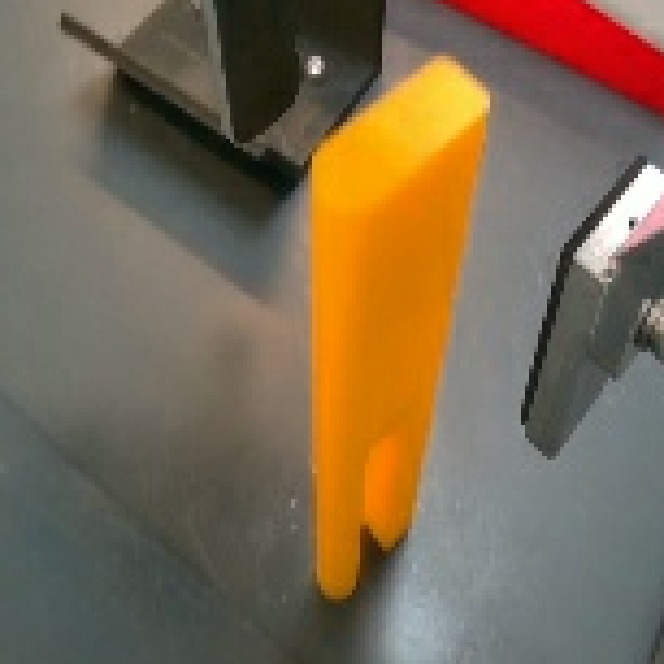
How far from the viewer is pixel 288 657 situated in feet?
0.75

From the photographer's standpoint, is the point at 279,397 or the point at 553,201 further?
the point at 553,201

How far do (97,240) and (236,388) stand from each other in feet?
0.30

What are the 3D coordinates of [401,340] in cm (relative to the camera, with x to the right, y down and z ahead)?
(1.7, 0.2, 16.1)

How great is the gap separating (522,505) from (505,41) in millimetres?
218

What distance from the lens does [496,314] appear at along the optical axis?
301 mm

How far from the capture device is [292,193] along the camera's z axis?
33.2cm

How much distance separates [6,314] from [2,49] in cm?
14.0

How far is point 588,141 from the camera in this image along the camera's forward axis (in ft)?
1.15

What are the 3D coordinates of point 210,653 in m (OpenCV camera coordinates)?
(-0.038, 0.076, 0.211)

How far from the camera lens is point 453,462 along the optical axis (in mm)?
268

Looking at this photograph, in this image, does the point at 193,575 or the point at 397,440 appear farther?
the point at 193,575

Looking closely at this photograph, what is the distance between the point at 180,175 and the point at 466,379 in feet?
0.52

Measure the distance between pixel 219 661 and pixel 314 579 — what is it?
48 millimetres

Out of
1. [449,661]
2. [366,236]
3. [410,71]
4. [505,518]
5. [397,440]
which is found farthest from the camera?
[410,71]

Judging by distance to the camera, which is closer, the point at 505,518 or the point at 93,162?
the point at 505,518

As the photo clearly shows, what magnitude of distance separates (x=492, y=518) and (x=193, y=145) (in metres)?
0.20

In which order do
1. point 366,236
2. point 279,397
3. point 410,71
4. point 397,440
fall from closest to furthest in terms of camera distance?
1. point 366,236
2. point 397,440
3. point 279,397
4. point 410,71

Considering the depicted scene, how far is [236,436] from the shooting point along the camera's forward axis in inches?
10.75

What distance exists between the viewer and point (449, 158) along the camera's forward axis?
0.437 feet

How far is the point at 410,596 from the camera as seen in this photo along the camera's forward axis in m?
0.24

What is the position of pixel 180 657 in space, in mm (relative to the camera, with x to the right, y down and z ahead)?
(-46, 74, 204)

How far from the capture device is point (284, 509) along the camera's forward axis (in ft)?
0.85
